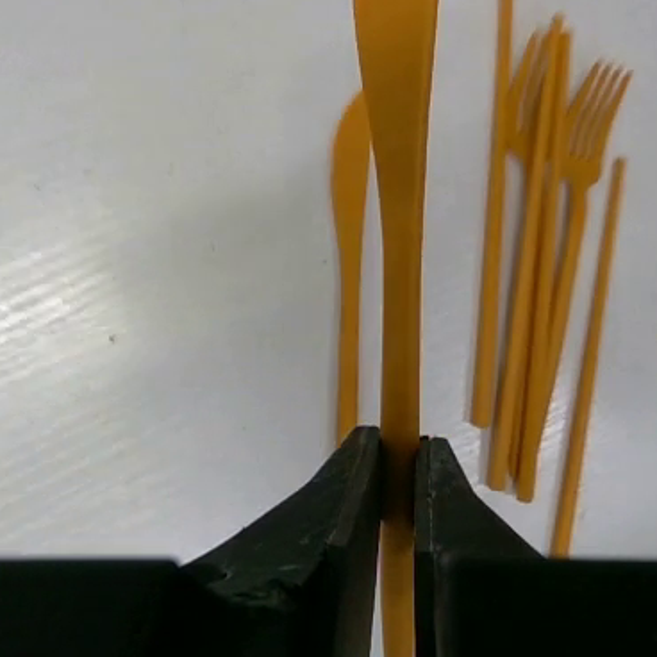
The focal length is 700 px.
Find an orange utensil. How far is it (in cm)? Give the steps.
Position in the image: (352, 138)
Edges: (337, 436), (353, 99)
Apparent size = sqrt((353 - 337)^2 + (436 - 99)^2) = 337 px
True size: about 12.6 cm
Distance from the camera = focal length * true size / apparent size = 700 * 12.6 / 337 = 26.2 cm
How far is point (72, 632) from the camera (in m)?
0.032
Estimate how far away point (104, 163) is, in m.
0.231
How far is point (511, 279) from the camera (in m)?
0.287
